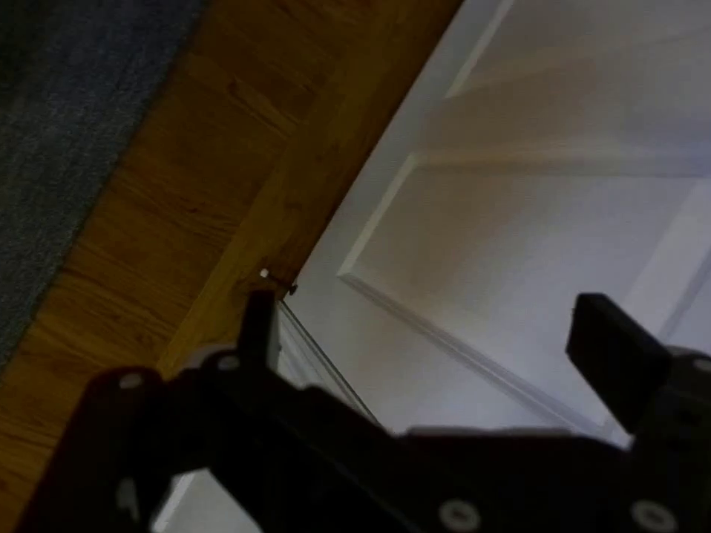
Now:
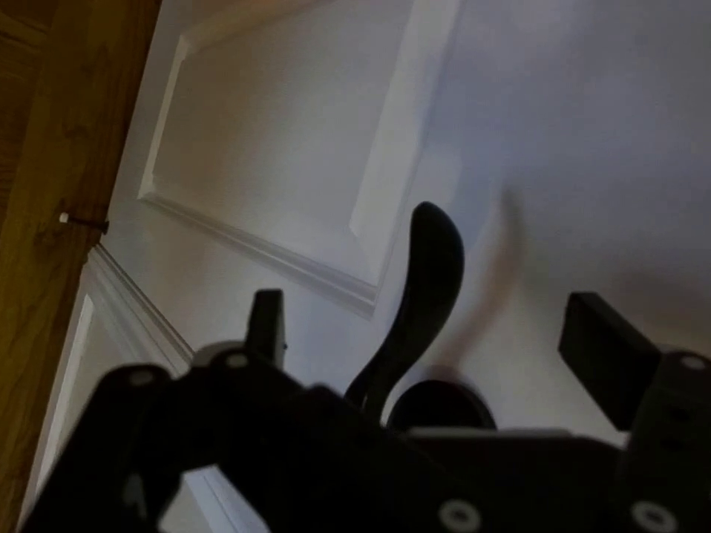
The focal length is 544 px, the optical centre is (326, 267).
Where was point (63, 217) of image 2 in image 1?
[264, 273]
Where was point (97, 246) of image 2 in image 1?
[280, 303]
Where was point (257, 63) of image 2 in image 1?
[492, 198]
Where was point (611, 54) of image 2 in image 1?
out of view
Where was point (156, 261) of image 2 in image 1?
[347, 334]
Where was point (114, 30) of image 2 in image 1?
[348, 132]
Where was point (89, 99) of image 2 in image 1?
[311, 182]
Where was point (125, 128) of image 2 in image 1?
[331, 211]
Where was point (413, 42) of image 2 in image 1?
[668, 228]
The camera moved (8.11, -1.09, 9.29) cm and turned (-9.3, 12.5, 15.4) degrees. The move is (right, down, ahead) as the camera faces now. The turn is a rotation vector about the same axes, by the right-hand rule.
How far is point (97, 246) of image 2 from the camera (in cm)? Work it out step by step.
Match in image 1: (280, 303)
Lens distortion: small
With the camera's turn undone = (280, 303) rotated by (9.3, -12.5, -15.4) degrees = (157, 243)
Disparity in x = 157 - 97 = 60 px
Pixels from centre = 157 - 326 = -169 px
Depth = (focal length * move right - pixels from centre * move ahead) / disparity = (544 * 8.11 - (-169) * 9.29) / 60 = (4411.84 - (-1570.01)) / 60 = 5981.85 / 60 = 99.7 cm
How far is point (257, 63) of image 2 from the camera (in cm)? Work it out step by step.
Match in image 1: (492, 198)
Lens distortion: small
With the camera's turn undone = (492, 198) rotated by (9.3, -12.5, -15.4) degrees = (338, 84)
Disparity in x = 338 - 257 = 81 px
Pixels from centre = 338 - 326 = 12 px
Depth = (focal length * move right - pixels from centre * move ahead) / disparity = (544 * 8.11 - 12 * 9.29) / 81 = (4411.84 - 111.48) / 81 = 4300.36 / 81 = 53.1 cm
